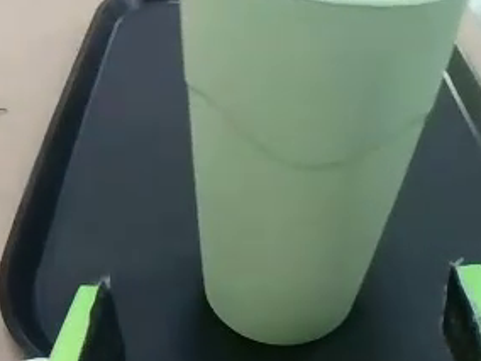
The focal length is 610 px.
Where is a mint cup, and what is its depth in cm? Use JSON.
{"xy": [326, 0], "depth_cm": 13.4}
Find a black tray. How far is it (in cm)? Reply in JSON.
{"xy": [109, 209], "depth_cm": 26.6}
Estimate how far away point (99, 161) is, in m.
0.292
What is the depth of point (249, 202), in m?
0.177
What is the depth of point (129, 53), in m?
0.383
